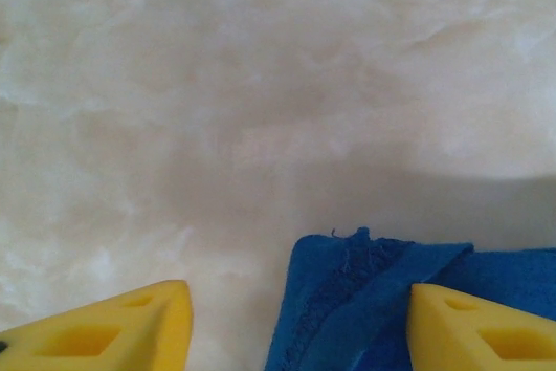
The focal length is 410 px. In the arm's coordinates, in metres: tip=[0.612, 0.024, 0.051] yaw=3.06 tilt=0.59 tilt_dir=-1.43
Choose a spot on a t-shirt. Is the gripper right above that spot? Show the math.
T-shirt: pixel (365, 319)
Spot straight below the gripper: (302, 298)
Error right in the image ≈ 0.015 m
Error up in the image ≈ -0.003 m
Image right, in the arm's axes = (cos(yaw), sin(yaw)) = (cos(3.06), sin(3.06)) = (-0.997, 0.082)
Image up, in the arm's axes = (-sin(yaw), cos(yaw)) = (-0.082, -0.997)
Move = error right · image right + error up · image up = 0.015 · (-0.997, 0.082) + (-0.003) · (-0.082, -0.997) = (-0.015, 0.004) m
Goal = tip + move = (0.612, 0.024) + (-0.015, 0.004) = (0.597, 0.028) m
Length of the move = √((-0.015)² + 0.004²) = 0.016 m
Lined up (within 0.02 m)? 0.016 < 0.02, so yes
